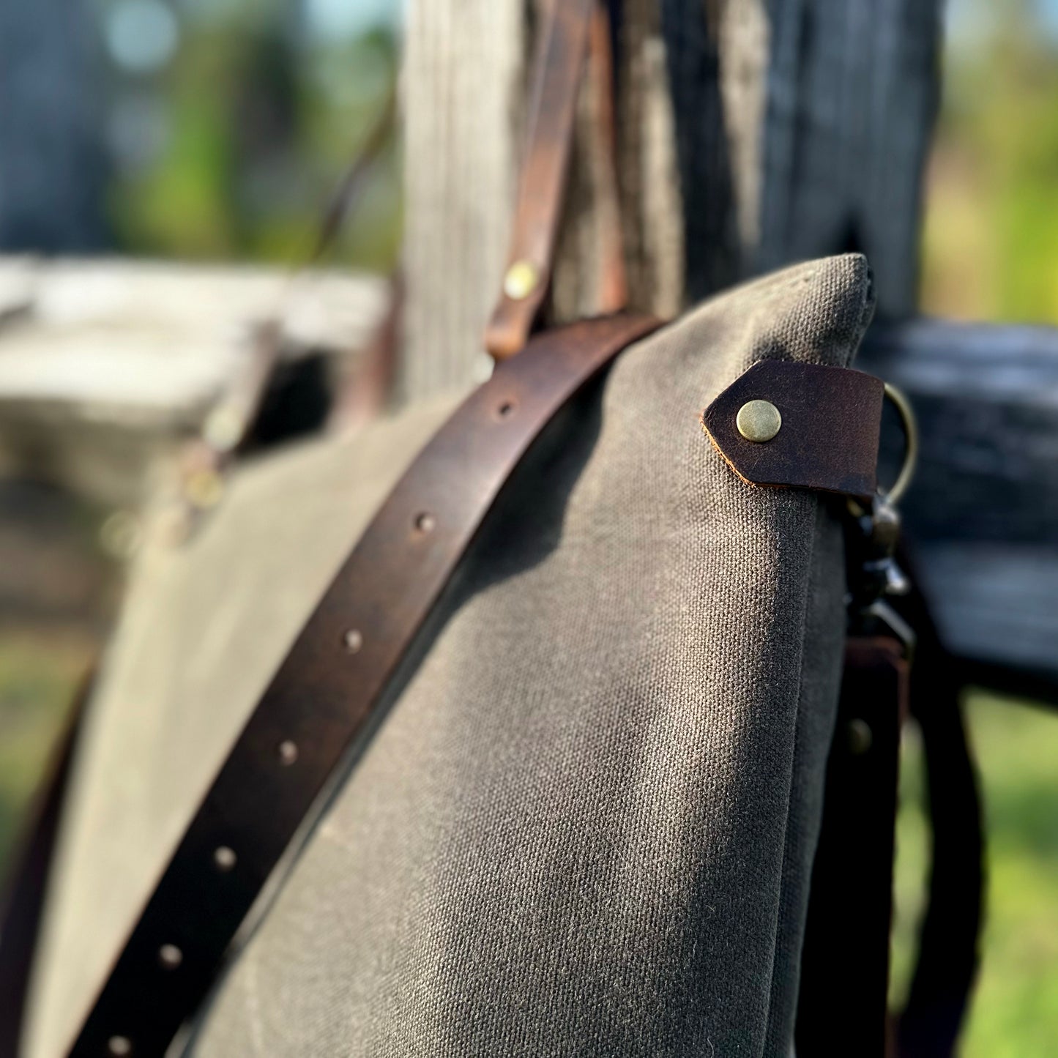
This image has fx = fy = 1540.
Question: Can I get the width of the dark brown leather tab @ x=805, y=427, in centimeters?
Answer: 2.5 cm.

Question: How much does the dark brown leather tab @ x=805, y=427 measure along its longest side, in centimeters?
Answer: 3.6 cm.

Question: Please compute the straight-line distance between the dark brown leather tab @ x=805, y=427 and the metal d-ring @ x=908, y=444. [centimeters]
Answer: 5.1 cm.

